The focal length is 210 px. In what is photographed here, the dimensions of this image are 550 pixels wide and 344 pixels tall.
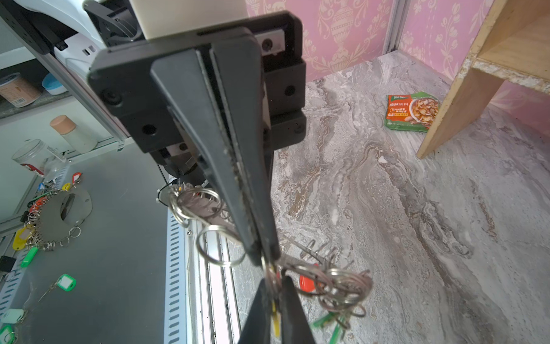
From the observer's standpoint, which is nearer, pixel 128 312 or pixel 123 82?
pixel 123 82

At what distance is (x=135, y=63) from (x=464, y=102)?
20.21 inches

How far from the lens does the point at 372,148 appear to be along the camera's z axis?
0.51 metres

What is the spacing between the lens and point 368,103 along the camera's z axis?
0.60 m

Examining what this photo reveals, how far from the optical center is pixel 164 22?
9.4 centimetres

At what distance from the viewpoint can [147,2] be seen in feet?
0.28

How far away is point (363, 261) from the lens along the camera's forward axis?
369mm

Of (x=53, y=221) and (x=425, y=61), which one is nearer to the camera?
(x=53, y=221)

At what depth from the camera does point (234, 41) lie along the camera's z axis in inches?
3.37

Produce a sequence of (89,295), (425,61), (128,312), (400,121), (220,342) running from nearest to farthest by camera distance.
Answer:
(220,342)
(128,312)
(89,295)
(400,121)
(425,61)

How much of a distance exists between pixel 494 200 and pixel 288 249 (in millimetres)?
397

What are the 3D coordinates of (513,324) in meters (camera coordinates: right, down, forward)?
(0.335, 0.200, 0.290)

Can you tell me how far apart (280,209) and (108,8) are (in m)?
0.38

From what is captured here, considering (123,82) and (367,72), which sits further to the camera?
(367,72)

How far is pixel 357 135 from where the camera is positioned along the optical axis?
1.773 feet

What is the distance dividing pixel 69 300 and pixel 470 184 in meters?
0.83

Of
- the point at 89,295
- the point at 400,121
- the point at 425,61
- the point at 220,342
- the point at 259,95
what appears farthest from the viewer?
the point at 425,61

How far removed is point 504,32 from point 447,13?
1.305ft

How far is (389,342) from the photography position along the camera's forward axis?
0.992 ft

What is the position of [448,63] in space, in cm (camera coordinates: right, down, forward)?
(52.3, -30.6, 61.8)

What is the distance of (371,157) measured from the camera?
49.2 centimetres

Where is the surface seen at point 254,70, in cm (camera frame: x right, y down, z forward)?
(-0.8, -3.9, 8.4)

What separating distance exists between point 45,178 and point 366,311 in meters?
0.95
